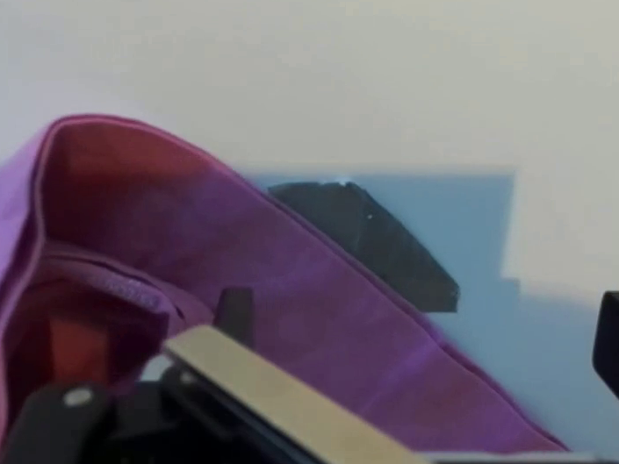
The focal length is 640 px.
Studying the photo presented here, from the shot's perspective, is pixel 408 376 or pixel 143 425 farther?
pixel 408 376

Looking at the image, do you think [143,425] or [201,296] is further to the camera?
[201,296]

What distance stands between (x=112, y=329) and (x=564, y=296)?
5.85 inches

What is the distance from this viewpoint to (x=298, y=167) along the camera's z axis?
0.664ft

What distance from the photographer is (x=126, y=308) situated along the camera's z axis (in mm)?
202

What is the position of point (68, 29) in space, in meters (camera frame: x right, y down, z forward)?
(-0.071, -0.060, 0.188)

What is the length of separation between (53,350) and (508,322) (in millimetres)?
149

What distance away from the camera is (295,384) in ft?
0.333

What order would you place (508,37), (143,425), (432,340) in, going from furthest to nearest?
(432,340), (508,37), (143,425)

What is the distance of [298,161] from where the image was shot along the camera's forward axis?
202 mm

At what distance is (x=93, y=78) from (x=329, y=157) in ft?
0.247

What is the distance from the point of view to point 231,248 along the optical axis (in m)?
0.206

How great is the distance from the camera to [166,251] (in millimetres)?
205

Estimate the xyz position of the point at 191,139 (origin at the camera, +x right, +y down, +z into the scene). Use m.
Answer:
(-0.037, -0.029, 0.199)

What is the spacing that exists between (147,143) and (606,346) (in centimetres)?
13.7

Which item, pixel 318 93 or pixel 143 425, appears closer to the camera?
pixel 143 425

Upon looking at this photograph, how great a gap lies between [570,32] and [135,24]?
5.01 inches

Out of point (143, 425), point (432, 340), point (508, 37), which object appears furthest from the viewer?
point (432, 340)

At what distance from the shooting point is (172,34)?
189mm

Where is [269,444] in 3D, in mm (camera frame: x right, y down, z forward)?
(-5, 29, 88)

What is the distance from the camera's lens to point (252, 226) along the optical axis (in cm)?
20.4

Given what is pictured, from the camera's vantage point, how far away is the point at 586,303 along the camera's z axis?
21.9 cm

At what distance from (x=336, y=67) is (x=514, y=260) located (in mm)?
86
